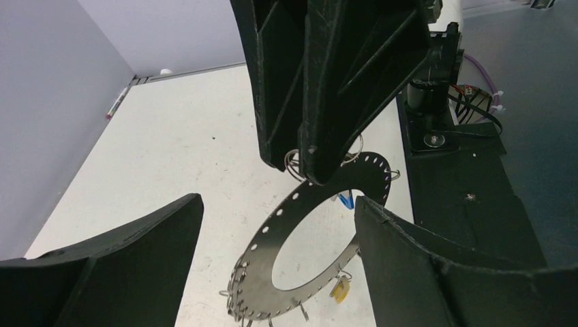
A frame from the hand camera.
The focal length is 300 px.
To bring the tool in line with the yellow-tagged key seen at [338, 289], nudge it right.
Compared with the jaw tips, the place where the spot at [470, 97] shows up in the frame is higher.
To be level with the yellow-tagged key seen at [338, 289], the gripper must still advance 1.2 in.
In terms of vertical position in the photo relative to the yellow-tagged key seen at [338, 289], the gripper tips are further up.
